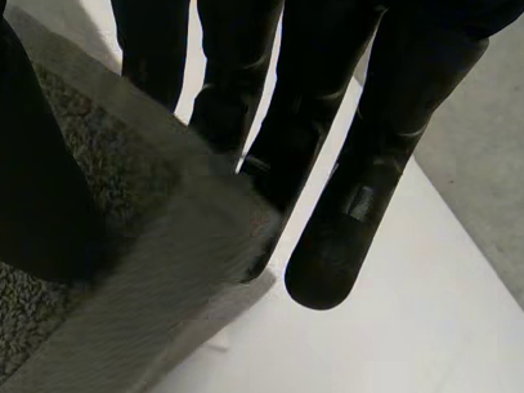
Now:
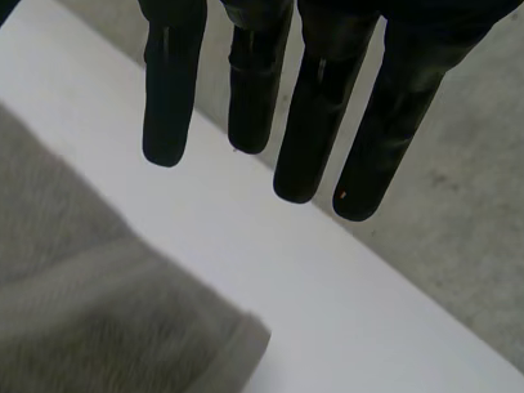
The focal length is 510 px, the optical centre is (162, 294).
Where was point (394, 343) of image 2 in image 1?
[421, 303]
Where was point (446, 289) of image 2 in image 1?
[506, 255]
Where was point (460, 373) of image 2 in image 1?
[480, 343]
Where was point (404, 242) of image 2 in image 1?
[480, 198]
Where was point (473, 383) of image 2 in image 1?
[489, 355]
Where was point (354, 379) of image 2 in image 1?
[363, 333]
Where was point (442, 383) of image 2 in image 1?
[454, 350]
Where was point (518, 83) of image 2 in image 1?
out of view
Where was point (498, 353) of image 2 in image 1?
out of view
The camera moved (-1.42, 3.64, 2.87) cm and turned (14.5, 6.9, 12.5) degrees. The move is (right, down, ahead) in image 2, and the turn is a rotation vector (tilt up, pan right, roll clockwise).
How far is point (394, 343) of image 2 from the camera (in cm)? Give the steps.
Same point in image 1: (421, 303)
Lens distortion: small
Corrected for the turn = (421, 303) rotated by (-14.5, -6.9, -12.5) degrees = (363, 381)
Disparity in y = 381 - 343 = 38 px
Pixels from centre = 381 - 294 = 87 px
Depth = (focal length * move down - pixels from centre * move ahead) / disparity = (510 * 3.64 - 87 * 2.87) / 38 = (1856.4 - 249.69) / 38 = 1606.71 / 38 = 42.3 cm
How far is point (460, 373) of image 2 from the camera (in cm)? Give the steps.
Same point in image 1: (480, 343)
Lens distortion: small
Corrected for the turn = (480, 343) rotated by (-14.5, -6.9, -12.5) degrees = (427, 407)
Disparity in y = 407 - 373 = 34 px
Pixels from centre = 407 - 294 = 113 px
Depth = (focal length * move down - pixels from centre * move ahead) / disparity = (510 * 3.64 - 113 * 2.87) / 34 = (1856.4 - 324.31) / 34 = 1532.09 / 34 = 45.1 cm
